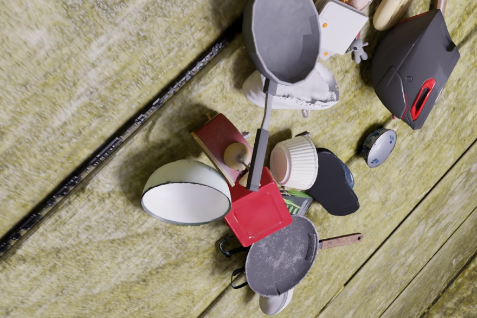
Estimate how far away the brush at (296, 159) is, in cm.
112.8
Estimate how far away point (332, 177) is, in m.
1.164
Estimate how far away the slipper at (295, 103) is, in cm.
95.2
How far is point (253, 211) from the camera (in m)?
0.964
